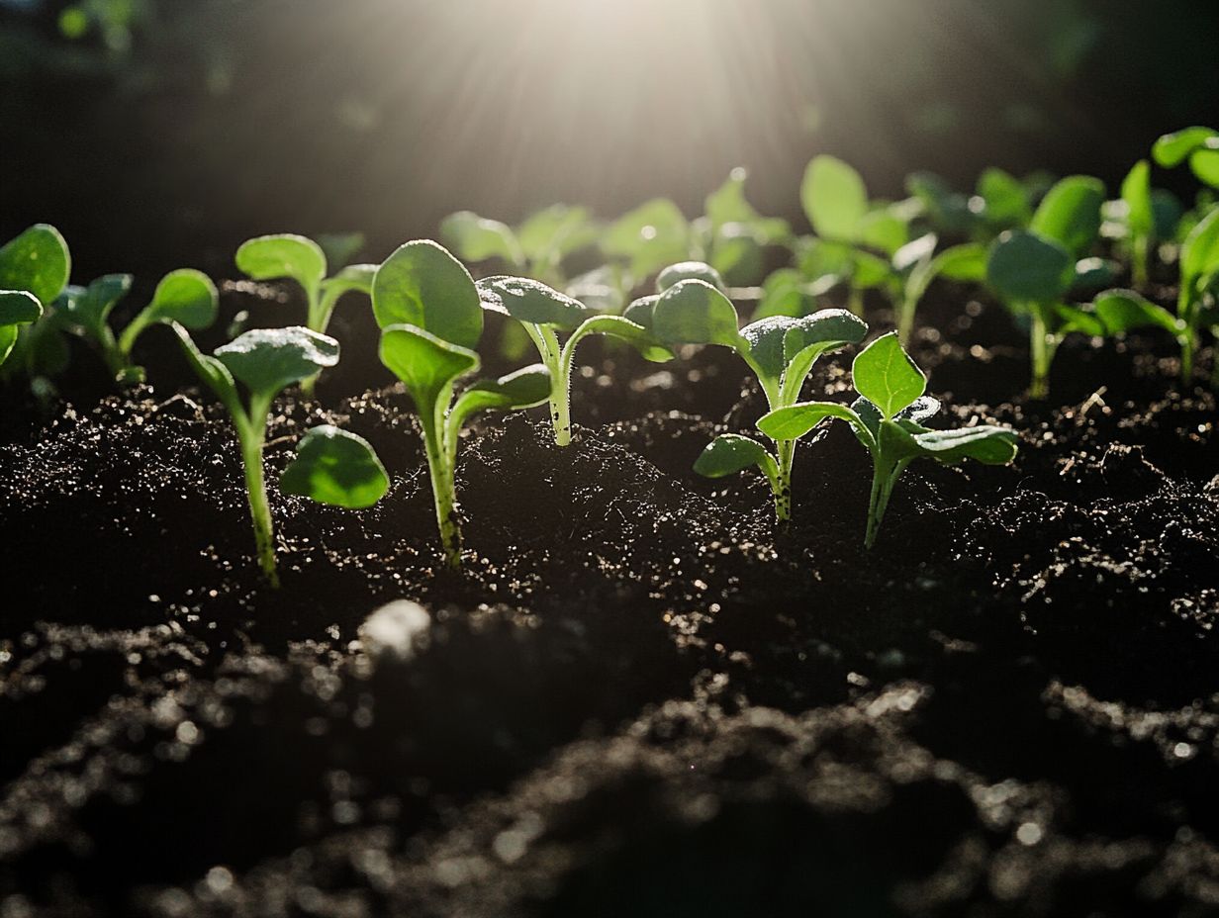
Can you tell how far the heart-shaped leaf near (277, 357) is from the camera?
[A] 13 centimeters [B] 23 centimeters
B
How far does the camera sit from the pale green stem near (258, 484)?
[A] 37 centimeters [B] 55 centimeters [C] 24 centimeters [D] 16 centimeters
C
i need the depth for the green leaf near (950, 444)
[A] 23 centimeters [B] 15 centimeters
A
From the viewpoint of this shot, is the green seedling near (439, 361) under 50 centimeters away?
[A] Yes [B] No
A
